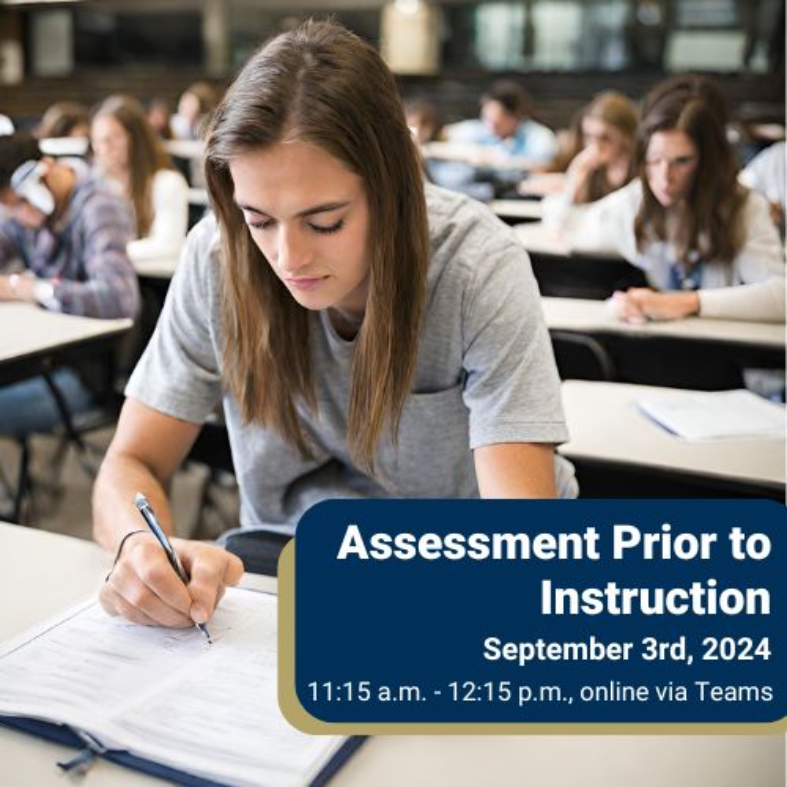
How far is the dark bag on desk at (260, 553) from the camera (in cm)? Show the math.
Endpoints: (221, 539), (291, 539)
True size ≈ 9.0 cm
Apparent size = 291 − 221 = 70 px
Focal length ≈ 1060 px
Distance = focal length × true size / apparent size = 1060 × 9.0 / 70 = 136.3 cm
